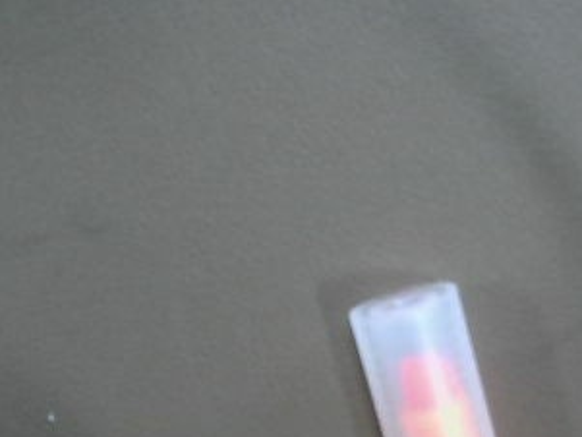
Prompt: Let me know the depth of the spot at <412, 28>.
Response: 5.1 in

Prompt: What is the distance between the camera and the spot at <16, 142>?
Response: 5.3 in

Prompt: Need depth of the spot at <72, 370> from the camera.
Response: 5.4 in

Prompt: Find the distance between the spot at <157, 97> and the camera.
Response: 5.2 in

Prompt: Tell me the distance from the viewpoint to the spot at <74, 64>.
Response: 5.2 in

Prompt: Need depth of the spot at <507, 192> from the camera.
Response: 5.1 in

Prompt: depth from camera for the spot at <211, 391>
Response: 5.3 in

